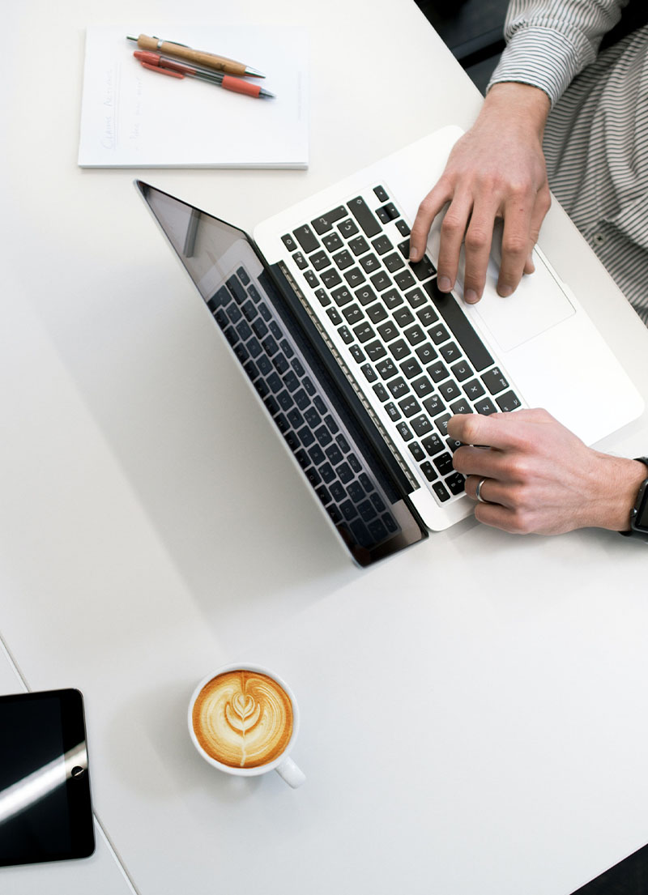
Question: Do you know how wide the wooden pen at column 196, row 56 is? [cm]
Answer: 1.2 centimeters.

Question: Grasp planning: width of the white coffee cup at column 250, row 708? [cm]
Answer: 9.0 centimeters.

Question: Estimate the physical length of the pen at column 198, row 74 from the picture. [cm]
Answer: 13.8 centimeters.

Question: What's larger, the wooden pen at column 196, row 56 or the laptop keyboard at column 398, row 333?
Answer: The laptop keyboard.

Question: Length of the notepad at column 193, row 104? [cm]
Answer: 21.0 centimeters.

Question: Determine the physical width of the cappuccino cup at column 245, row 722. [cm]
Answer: 9.2 centimeters.

